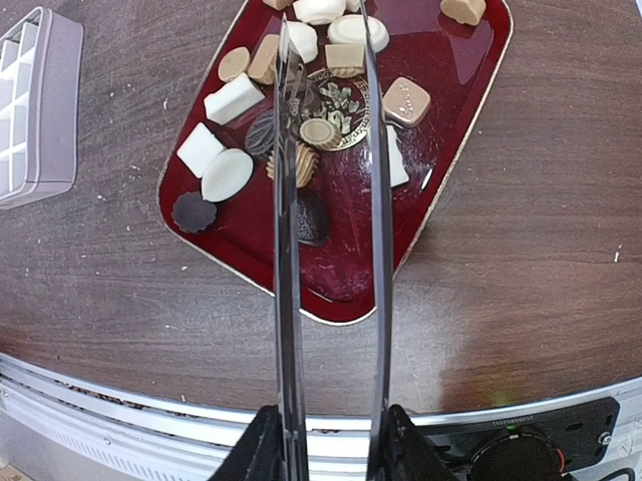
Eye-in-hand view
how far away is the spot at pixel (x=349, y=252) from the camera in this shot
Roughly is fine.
roughly 8 inches
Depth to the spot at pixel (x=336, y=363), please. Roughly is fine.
roughly 9 inches
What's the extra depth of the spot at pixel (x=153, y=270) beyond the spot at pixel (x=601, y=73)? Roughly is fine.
roughly 3 inches
